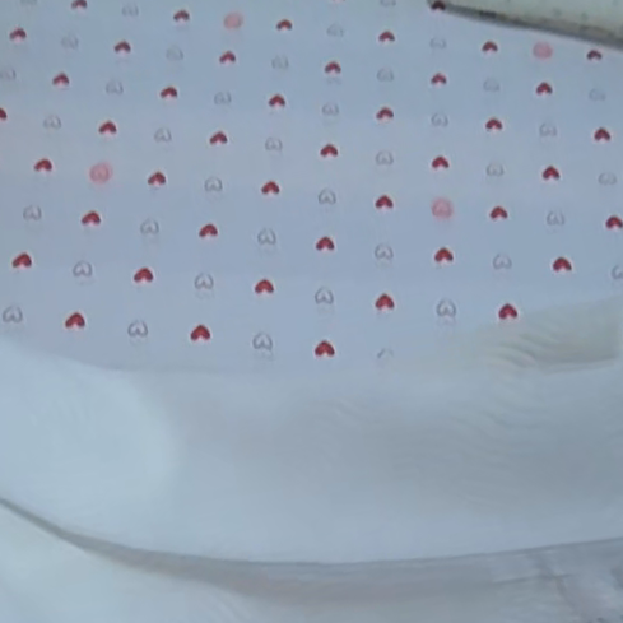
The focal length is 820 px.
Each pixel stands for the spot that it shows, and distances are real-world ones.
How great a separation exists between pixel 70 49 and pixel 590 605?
62.8cm

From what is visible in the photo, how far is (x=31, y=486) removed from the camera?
1.361ft

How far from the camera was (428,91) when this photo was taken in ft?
2.449

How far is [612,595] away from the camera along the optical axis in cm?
26.9

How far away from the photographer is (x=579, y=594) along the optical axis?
275 mm

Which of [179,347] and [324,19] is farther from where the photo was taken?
[324,19]

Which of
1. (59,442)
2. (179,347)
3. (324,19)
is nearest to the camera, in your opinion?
(59,442)

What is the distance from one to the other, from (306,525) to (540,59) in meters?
0.567

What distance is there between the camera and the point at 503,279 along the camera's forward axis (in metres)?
0.684

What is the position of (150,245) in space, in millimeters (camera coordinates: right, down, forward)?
(-133, -55, 656)

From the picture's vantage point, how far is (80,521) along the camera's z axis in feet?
1.327

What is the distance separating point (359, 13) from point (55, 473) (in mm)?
539

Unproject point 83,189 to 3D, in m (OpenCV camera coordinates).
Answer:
(-0.192, -0.103, 0.664)

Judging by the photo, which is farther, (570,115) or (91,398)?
(570,115)

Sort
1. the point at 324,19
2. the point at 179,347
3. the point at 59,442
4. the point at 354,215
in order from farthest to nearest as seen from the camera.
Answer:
1. the point at 324,19
2. the point at 354,215
3. the point at 179,347
4. the point at 59,442

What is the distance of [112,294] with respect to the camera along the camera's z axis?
635mm

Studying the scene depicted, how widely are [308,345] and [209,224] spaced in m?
0.130

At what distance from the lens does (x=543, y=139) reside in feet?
2.440

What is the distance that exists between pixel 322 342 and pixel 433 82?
27.5cm

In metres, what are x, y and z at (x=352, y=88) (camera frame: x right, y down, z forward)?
(0.036, -0.203, 0.736)

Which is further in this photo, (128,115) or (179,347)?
(128,115)

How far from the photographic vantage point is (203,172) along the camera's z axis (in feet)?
2.246

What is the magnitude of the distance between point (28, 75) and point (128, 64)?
0.090m
